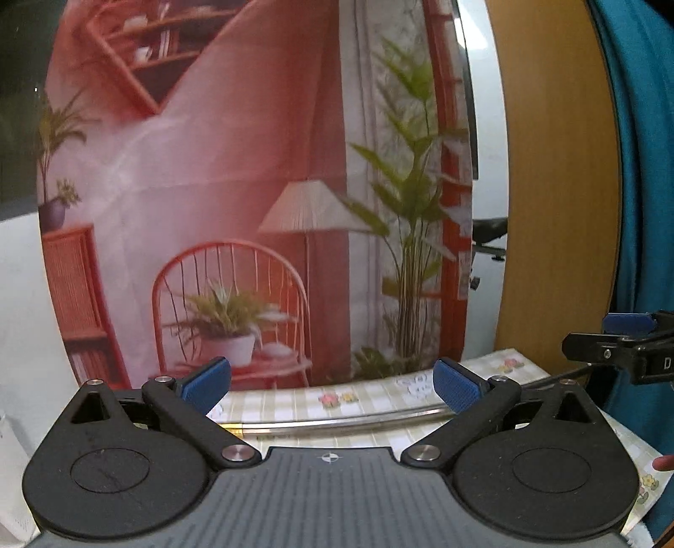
Give me the range from the camera to the checked floral tablecloth @ <370, 398>.
[1] 2877 mm [2] 582 mm [3] 1689 mm [4] 991 mm
[2] 582 mm
What's the depth of the curved metal rail @ <337, 423> in this frame?
[1] 1507 mm [2] 482 mm [3] 852 mm
[2] 482 mm
Which is closer to the camera if you compare the surface at <400, 341> and the printed pink room-scene backdrop @ <252, 189>?
[1] the printed pink room-scene backdrop @ <252, 189> [2] the surface at <400, 341>
[1] the printed pink room-scene backdrop @ <252, 189>
Estimate depth: the surface at <142, 270>.
[1] 1345 mm [2] 309 mm [3] 644 mm
[3] 644 mm
Is the surface at <479, 335> further back in the scene than the surface at <279, 393>?
[1] Yes [2] No
[1] Yes
Along the viewing direction, how far away is the surface at <367, 89>?
[1] 2142 mm [2] 3822 mm [3] 1200 mm [4] 673 mm
[4] 673 mm
